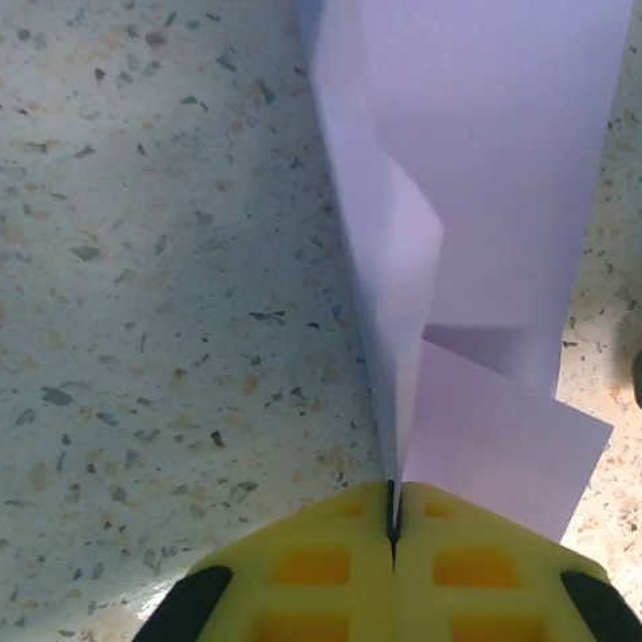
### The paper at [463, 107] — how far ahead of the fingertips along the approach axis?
Looks like 2.2 inches.

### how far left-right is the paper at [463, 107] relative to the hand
Close to 0.6 inches right.

